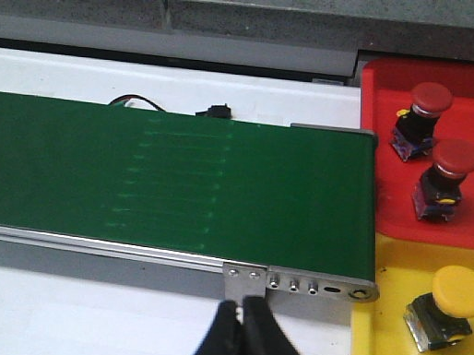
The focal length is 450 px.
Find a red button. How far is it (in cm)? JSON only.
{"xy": [432, 97], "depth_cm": 42.0}
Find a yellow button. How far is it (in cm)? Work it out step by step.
Position in the image: (460, 292)
Endpoints: (461, 266), (461, 317)
Span in pixels = 317 − 266 = 51 px
Physical span ≈ 3.6 cm
Depth = focal length × physical span / span in pixels = 450 × 3.6 / 51 = 31.8 cm
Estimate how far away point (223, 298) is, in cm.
39.0
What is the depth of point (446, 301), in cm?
30.2
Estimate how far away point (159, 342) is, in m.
0.369
